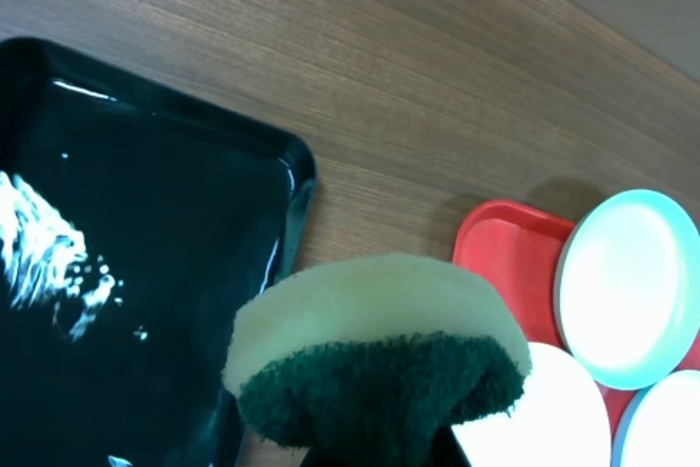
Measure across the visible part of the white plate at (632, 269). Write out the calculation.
True span: about 18.3 cm
Opposite edges: (621, 389), (641, 190)
Span in the image = sqrt((641 - 621)^2 + (389 - 190)^2) = 200 px
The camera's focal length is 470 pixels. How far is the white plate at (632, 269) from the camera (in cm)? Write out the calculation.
Distance from the camera = focal length * true span / span in the image = 470 * 18.3 / 200 = 43.0 cm
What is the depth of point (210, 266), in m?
0.310
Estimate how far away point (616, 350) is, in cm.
43.8
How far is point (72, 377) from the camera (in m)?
0.276
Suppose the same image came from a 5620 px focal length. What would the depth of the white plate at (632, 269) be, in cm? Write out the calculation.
Distance from the camera = focal length * true span / span in the image = 5620 * 18.3 / 200 = 514.2 cm
